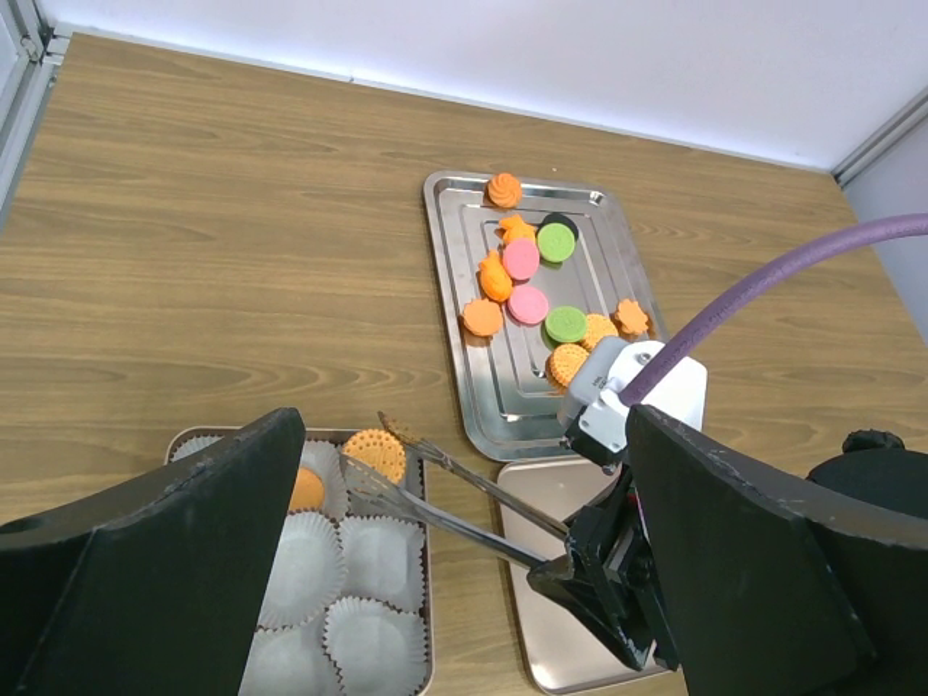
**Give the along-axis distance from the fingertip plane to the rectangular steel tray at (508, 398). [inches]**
Estimated 8.9 inches.

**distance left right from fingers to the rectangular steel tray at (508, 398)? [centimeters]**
4.0 centimeters to the right.

